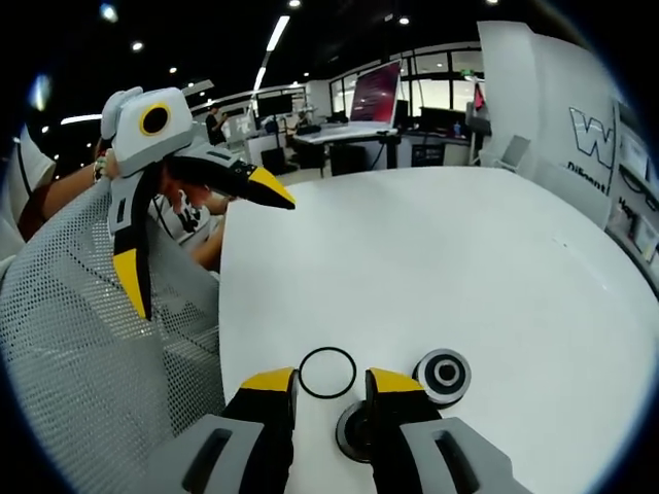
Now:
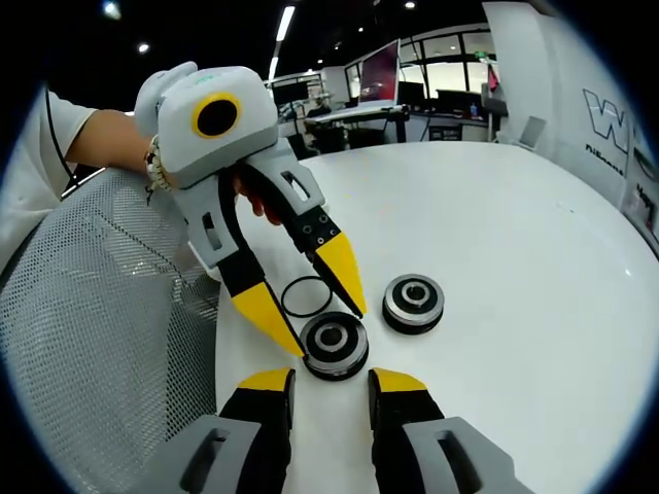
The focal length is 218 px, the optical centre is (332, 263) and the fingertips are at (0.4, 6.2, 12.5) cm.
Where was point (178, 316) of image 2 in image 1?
[174, 364]
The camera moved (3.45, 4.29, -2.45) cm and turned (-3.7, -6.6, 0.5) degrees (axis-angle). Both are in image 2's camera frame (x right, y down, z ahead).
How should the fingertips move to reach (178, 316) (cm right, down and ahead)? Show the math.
In image 1: (174, 364)
Lens distortion: too large to triangulate
Depth ≈ 16.9 cm
Right of the camera ≈ -14.9 cm
Down from the camera ≈ 5.2 cm
From the fingertips = (right, down, depth) - fingertips = (-14.9, 5.2, 16.9) - (0.4, 6.2, 12.5) = (-15.3, -1.0, 4.4) cm
Is that point where the fingertips would close? no
